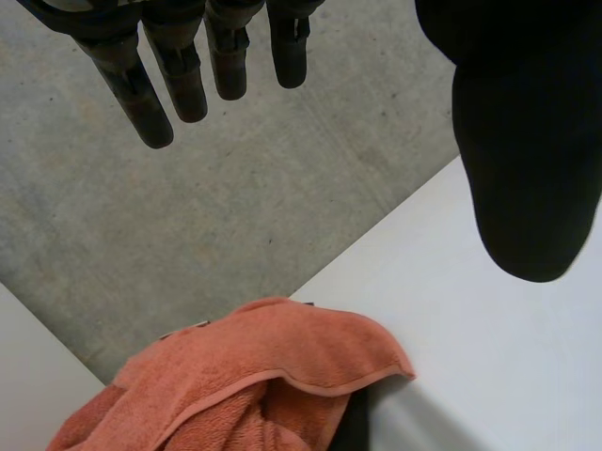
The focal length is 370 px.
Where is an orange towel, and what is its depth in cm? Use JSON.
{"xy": [254, 377], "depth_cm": 25.7}
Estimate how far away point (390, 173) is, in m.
0.691
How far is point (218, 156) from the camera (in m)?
0.619
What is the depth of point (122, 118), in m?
0.582
